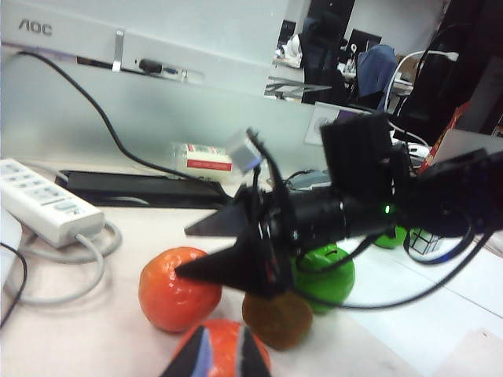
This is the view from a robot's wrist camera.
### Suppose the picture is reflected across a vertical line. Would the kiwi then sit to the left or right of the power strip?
left

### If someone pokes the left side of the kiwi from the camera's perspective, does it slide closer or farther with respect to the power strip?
farther

